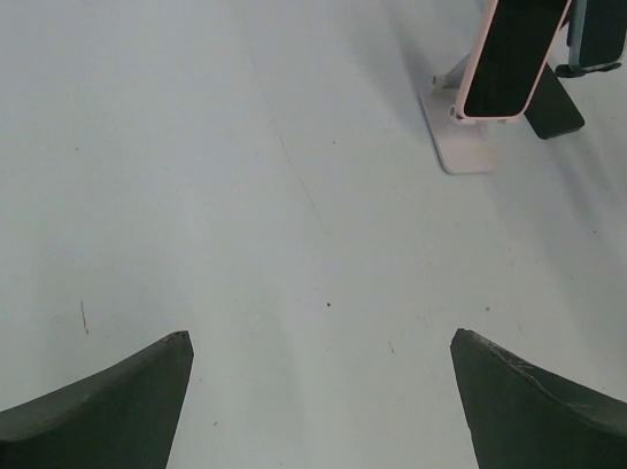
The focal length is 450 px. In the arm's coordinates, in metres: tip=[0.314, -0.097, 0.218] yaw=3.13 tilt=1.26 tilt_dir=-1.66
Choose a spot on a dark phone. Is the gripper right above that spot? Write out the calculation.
Dark phone: at (523, 29)
Going straight down, the gripper lands at: (262, 398)
Offset right in the picture ≈ 0.192 m
Offset up in the picture ≈ 0.292 m
Picture right, in the arm's axes = (cos(yaw), sin(yaw)) = (cos(3.13), sin(3.13)) = (-1.000, 0.012)
Picture up, in the arm's axes = (-sin(yaw), cos(yaw)) = (-0.012, -1.000)
Move = offset right × picture right + offset up × picture up = 0.192 × (-1.000, 0.012) + 0.292 × (-0.012, -1.000) = (-0.196, -0.290) m
Target = tip + move = (0.314, -0.097) + (-0.196, -0.290) = (0.118, -0.387) m
Distance to move = √((-0.196)² + (-0.290)²) = 0.350 m
Lined up (within 0.02 m)? 0.350 ≥ 0.02, so no
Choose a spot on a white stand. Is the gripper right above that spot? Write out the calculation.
White stand: at (462, 143)
Going straight down, the gripper lands at: (262, 398)
Offset right in the picture ≈ 0.193 m
Offset up in the picture ≈ 0.260 m
Picture right, in the arm's axes = (cos(yaw), sin(yaw)) = (cos(3.13), sin(3.13)) = (-1.000, 0.012)
Picture up, in the arm's axes = (-sin(yaw), cos(yaw)) = (-0.012, -1.000)
Move = offset right × picture right + offset up × picture up = 0.193 × (-1.000, 0.012) + 0.260 × (-0.012, -1.000) = (-0.196, -0.258) m
Target = tip + move = (0.314, -0.097) + (-0.196, -0.258) = (0.118, -0.355) m
Distance to move = √((-0.196)² + (-0.258)²) = 0.324 m
Lined up (within 0.02 m)? 0.324 ≥ 0.02, so no
